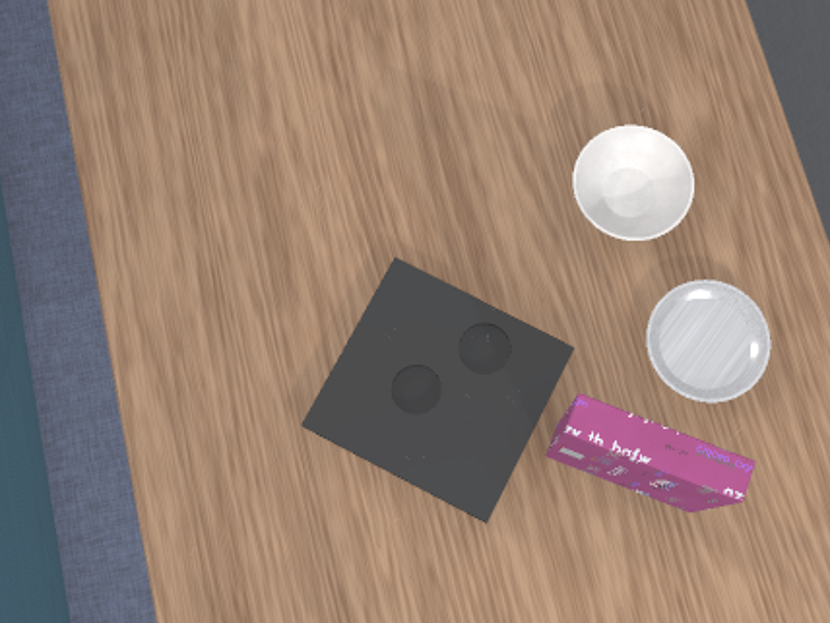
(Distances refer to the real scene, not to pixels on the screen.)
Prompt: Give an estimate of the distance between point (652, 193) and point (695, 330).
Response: 10.4 cm.

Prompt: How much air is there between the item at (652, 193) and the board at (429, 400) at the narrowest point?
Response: 8.0 cm.

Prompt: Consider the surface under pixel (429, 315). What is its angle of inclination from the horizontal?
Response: 0 deg.

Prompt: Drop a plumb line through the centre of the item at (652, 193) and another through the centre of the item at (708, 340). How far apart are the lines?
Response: 12.1 cm.

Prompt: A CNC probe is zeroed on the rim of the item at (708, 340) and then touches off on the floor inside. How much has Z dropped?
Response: 1.0 cm.

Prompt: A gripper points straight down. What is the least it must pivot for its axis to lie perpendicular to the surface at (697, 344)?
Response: 0 deg.

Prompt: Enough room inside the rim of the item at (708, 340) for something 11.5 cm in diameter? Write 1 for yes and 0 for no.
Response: 0

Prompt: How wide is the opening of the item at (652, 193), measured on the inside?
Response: 8.1 cm.

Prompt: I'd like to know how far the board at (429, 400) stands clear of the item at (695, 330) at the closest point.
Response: 4.9 cm.

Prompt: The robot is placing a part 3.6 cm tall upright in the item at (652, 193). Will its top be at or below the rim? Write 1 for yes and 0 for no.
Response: 0

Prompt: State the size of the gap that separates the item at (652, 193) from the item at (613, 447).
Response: 13.1 cm.

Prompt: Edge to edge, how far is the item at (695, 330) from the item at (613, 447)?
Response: 4.7 cm.

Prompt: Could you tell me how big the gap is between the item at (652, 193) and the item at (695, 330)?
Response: 3.7 cm.

